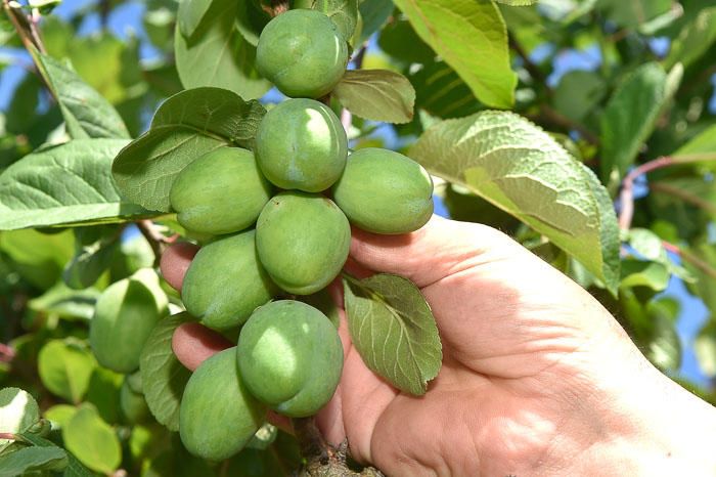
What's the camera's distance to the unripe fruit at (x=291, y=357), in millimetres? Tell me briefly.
Looking through the camera, the unripe fruit at (x=291, y=357) is about 379 millimetres away.
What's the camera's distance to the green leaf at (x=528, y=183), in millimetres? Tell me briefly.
Looking through the camera, the green leaf at (x=528, y=183) is about 460 millimetres away.
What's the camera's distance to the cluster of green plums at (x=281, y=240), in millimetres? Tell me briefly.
Looking through the camera, the cluster of green plums at (x=281, y=240) is about 386 millimetres away.
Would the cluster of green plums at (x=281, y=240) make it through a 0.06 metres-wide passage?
No
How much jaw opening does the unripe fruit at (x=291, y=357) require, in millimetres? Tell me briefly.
Measured across, the unripe fruit at (x=291, y=357) comes to 37 millimetres.
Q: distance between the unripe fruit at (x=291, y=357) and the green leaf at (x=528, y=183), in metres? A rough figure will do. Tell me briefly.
The distance from the unripe fruit at (x=291, y=357) to the green leaf at (x=528, y=183) is 0.13 metres.
